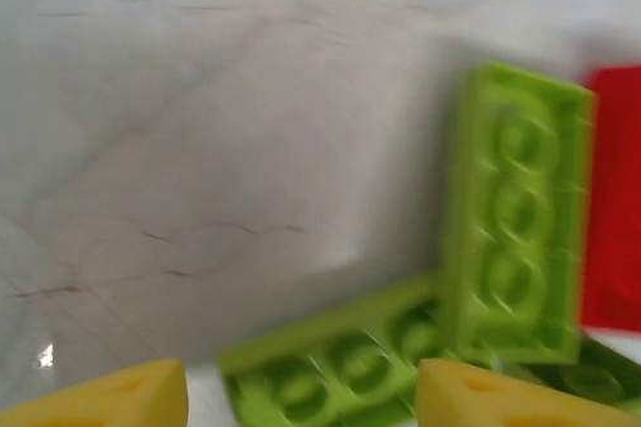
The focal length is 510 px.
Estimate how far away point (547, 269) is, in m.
0.118
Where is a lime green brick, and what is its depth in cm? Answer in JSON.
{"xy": [519, 170], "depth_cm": 11.3}
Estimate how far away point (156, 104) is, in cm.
10.5
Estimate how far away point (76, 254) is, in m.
0.105
